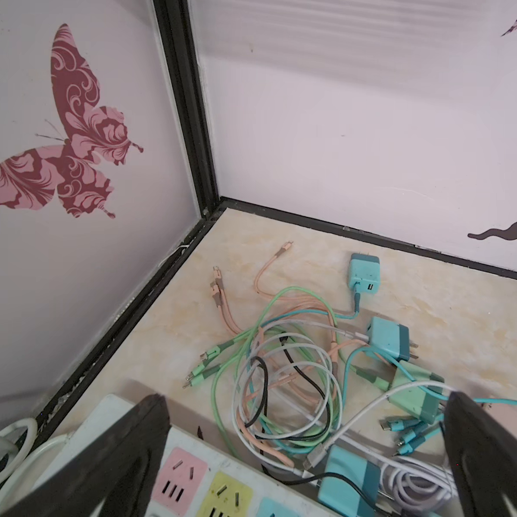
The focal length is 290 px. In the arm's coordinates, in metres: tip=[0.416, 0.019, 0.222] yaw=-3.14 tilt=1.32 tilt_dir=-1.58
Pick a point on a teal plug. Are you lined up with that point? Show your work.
Teal plug: pixel (334, 495)
Where the gripper would land if it went straight down: below the image
Gap right in the image ≈ 0.034 m
Gap up in the image ≈ 0.014 m
Image right, in the arm's axes = (cos(yaw), sin(yaw)) = (cos(-3.14), sin(-3.14)) = (-1.000, -0.002)
Image up, in the arm's axes = (-sin(yaw), cos(yaw)) = (0.002, -1.000)
Move = gap right × image right + gap up × image up = 0.034 × (-1.000, -0.002) + 0.014 × (0.002, -1.000) = (-0.034, -0.014) m
New position = tip + move = (0.416, 0.019) + (-0.034, -0.014) = (0.382, 0.005) m
Distance to move = √((-0.034)² + (-0.014)²) = 0.037 m
Lined up (within 0.02 m)? 0.037 ≥ 0.02, so no
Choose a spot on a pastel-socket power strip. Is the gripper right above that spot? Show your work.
Pastel-socket power strip: pixel (193, 481)
Where the gripper would land if it went straight down: below the image
Gap right in the image ≈ -0.081 m
Gap up in the image ≈ 0.023 m
Image right, in the arm's axes = (cos(yaw), sin(yaw)) = (cos(-3.14), sin(-3.14)) = (-1.000, -0.002)
Image up, in the arm's axes = (-sin(yaw), cos(yaw)) = (0.002, -1.000)
Move = gap right × image right + gap up × image up = -0.081 × (-1.000, -0.002) + 0.023 × (0.002, -1.000) = (0.081, -0.023) m
New position = tip + move = (0.416, 0.019) + (0.081, -0.023) = (0.497, -0.004) m
Distance to move = √(0.081² + (-0.023)²) = 0.084 m
Lined up (within 0.02 m)? 0.084 ≥ 0.02, so no
